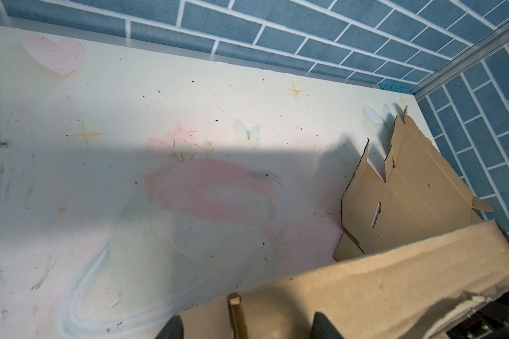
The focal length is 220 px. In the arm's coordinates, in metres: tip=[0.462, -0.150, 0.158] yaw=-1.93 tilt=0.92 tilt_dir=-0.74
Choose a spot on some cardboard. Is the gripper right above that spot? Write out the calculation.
Cardboard: pixel (398, 212)
Where the gripper would land: (242, 324)
Gap right in the image ≈ 0.398 m
Gap up in the image ≈ 0.135 m
Image right, in the arm's axes = (cos(yaw), sin(yaw)) = (cos(-1.93), sin(-1.93)) = (-0.352, -0.936)
Image up, in the arm's axes = (-sin(yaw), cos(yaw)) = (0.936, -0.352)
Move = gap right · image right + gap up · image up = 0.398 · (-0.352, -0.936) + 0.135 · (0.936, -0.352) = (-0.014, -0.420) m
New position = tip + move = (0.462, -0.150) + (-0.014, -0.420) = (0.448, -0.570) m
Distance to move = √((-0.014)² + (-0.420)²) = 0.420 m
Lined up (within 0.02 m)? 0.420 ≥ 0.02, so no
